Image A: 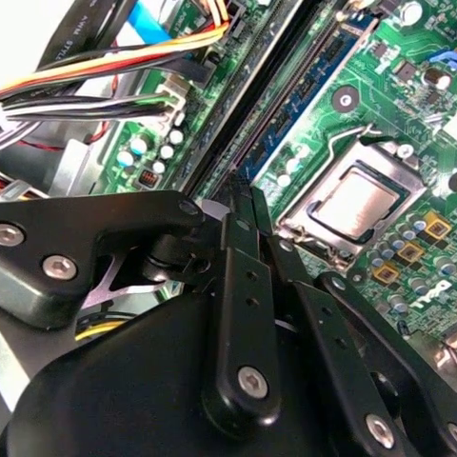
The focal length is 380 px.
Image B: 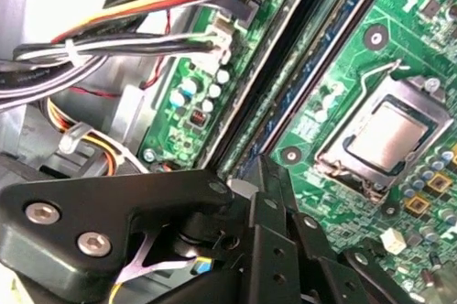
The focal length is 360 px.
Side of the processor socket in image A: right.
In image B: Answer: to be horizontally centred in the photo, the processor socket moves left.
